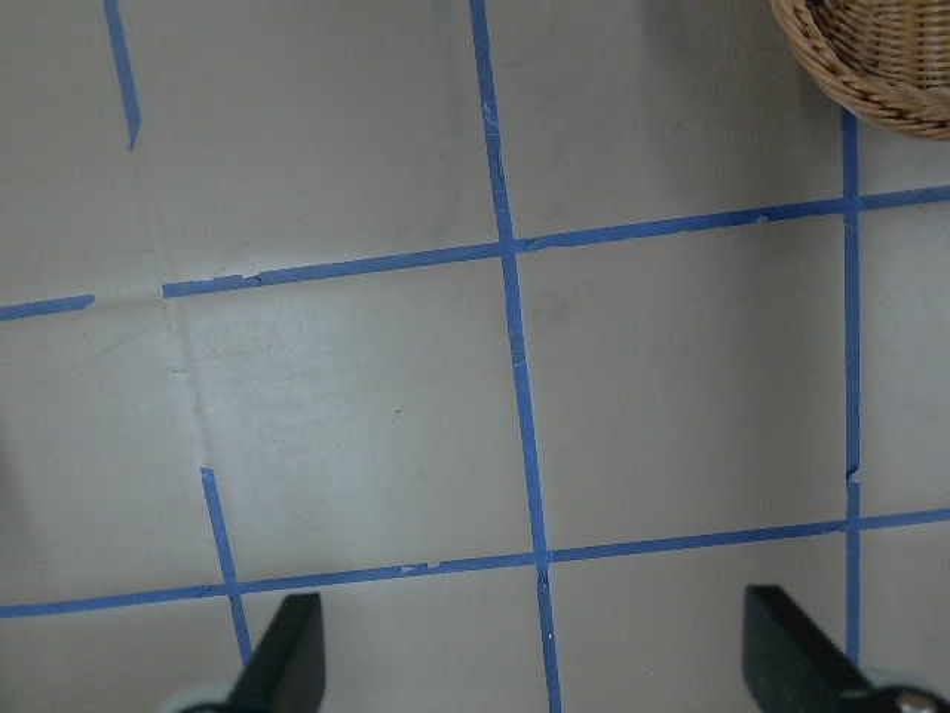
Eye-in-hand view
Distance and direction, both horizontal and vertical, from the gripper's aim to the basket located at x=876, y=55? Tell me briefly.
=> 24.2 centimeters to the right and 21.8 centimeters up, roughly.
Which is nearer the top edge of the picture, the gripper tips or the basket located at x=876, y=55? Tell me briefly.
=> The basket located at x=876, y=55 is nearer the top of the picture than the gripper tips.
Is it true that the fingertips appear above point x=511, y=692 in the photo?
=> Yes.
